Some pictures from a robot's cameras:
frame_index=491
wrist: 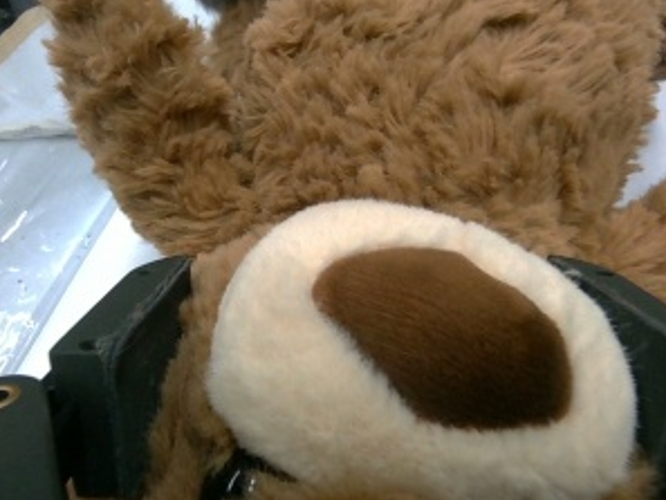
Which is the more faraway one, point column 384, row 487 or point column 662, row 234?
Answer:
Point column 662, row 234.
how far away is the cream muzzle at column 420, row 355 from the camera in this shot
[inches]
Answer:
Around 2.6 inches.
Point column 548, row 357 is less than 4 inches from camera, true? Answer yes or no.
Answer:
Yes.
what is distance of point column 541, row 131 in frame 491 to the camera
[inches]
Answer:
Around 4.8 inches.
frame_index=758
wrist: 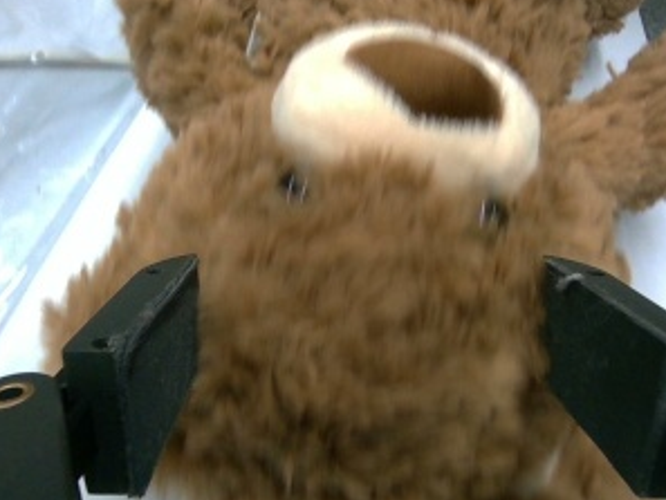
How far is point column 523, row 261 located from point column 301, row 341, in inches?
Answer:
Around 1.8 inches.
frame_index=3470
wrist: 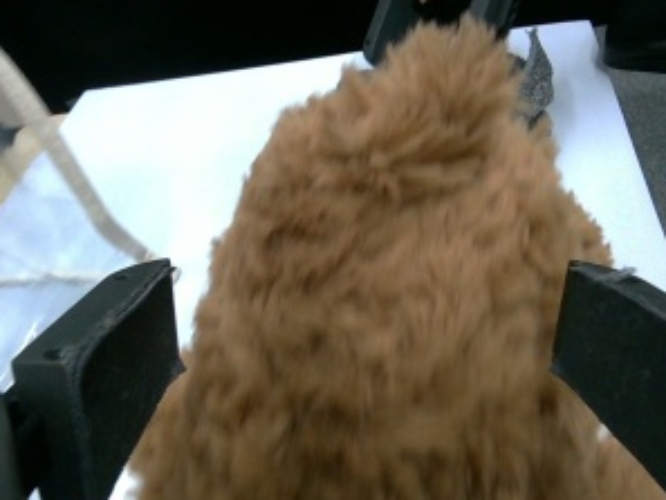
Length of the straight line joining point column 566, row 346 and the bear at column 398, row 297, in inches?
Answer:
Around 1.4 inches.
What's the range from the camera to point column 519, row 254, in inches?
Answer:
Around 4.5 inches.
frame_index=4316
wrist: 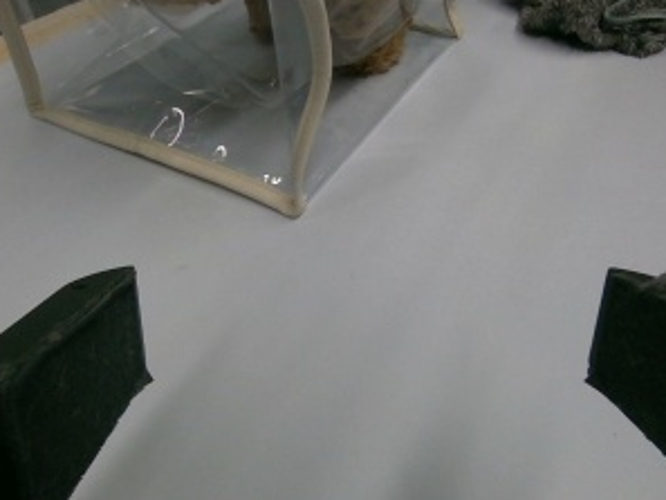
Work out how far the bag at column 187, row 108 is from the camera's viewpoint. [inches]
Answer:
Around 12.8 inches.
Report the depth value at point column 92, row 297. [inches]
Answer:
Around 3.1 inches.
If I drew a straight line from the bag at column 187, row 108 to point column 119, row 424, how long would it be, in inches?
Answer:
Around 8.6 inches.
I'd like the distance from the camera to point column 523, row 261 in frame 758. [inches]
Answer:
Around 3.8 inches.
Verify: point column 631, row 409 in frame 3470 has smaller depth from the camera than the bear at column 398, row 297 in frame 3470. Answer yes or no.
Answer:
Yes.
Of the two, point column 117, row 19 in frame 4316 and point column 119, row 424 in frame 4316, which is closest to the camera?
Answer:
Point column 119, row 424 in frame 4316.
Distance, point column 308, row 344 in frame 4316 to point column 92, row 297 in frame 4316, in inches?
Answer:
Around 5.4 inches.
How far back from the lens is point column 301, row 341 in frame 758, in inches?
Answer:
Around 3.4 inches.
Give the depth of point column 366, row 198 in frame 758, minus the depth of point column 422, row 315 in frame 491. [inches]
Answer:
1.0 inches.
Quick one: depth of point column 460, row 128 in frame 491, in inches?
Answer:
Around 4.9 inches.
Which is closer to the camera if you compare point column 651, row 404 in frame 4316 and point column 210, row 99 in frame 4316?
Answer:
Point column 651, row 404 in frame 4316.
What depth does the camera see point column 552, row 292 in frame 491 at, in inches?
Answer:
Around 2.9 inches.
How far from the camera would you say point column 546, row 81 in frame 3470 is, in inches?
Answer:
Around 12.4 inches.
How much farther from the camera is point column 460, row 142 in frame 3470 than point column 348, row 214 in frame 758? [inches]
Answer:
1.2 inches.
